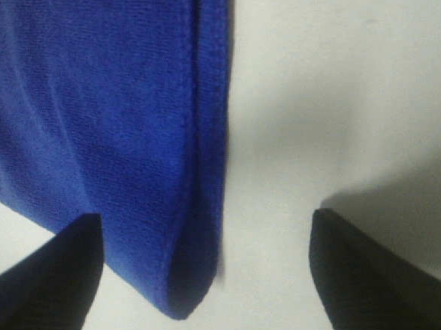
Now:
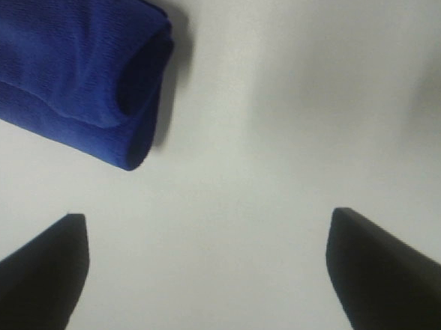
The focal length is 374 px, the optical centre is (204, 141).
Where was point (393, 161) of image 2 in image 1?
out of view
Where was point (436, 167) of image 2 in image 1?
out of view
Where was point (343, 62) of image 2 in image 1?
[230, 263]
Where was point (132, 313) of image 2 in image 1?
out of view
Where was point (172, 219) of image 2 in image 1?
out of view
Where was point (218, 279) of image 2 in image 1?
out of view
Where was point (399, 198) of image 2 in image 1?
out of view
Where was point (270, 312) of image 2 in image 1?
out of view
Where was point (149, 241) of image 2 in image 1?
out of view
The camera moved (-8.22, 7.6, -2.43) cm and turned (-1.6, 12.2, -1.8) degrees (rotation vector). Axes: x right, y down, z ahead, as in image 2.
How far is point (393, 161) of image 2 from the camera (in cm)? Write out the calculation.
Match in image 1: out of view, so can't triangulate
Estimated depth ~ 17.0 cm
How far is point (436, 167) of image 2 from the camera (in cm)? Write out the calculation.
Match in image 1: out of view, so can't triangulate
Estimated depth ~ 16.4 cm
